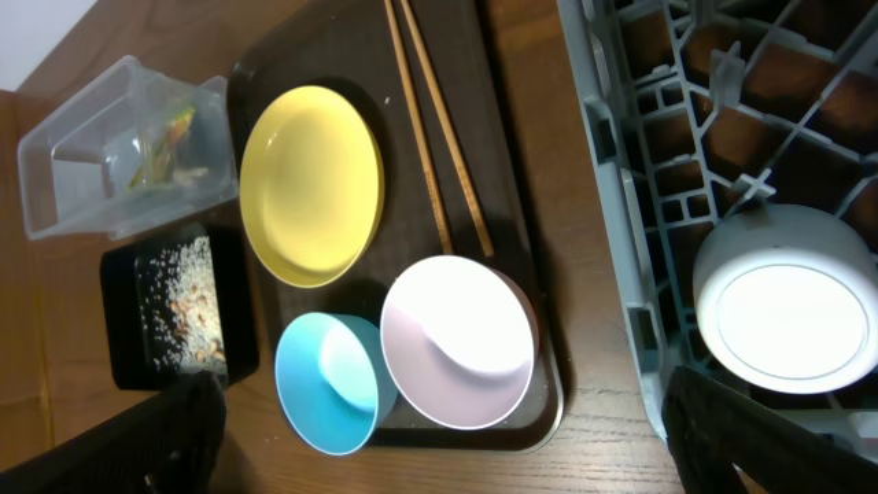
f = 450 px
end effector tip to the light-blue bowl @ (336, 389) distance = 35.7 centimetres
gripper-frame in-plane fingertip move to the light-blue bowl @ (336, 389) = left 9.5 centimetres, down 23.0 centimetres
